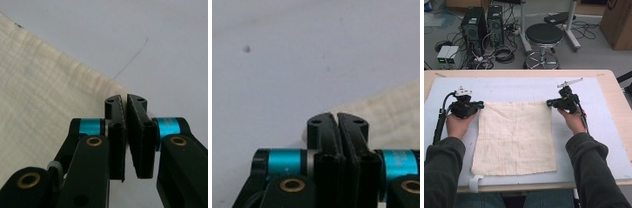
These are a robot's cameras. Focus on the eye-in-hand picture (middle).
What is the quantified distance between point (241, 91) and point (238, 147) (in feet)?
0.135

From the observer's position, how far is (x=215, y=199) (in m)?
0.137

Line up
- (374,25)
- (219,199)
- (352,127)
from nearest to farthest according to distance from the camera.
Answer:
(352,127)
(219,199)
(374,25)

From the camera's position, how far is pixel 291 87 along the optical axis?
0.629 feet

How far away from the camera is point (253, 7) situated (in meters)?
0.245

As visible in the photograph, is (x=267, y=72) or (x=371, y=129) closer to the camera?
(x=371, y=129)

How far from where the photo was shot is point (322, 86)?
196 millimetres

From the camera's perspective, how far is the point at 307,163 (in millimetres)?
86

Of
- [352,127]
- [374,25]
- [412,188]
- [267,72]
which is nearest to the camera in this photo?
[412,188]

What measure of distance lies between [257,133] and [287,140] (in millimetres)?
17

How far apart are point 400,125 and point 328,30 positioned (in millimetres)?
100

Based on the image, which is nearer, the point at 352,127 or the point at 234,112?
the point at 352,127

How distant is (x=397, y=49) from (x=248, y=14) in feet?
0.395

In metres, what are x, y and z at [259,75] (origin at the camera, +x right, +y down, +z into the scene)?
(-0.038, -0.019, 0.195)

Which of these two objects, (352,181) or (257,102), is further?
(257,102)

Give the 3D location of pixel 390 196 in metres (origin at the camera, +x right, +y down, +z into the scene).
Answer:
(0.019, 0.023, 0.074)

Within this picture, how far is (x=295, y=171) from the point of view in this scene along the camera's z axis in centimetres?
8.5

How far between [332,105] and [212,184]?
0.085m

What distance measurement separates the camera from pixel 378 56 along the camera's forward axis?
224mm

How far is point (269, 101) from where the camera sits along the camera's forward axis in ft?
0.597

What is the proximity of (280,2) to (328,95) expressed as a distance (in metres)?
0.110

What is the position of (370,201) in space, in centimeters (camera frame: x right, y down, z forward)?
(1.5, 2.7, 8.1)

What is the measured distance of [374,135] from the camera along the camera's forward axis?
0.173 meters
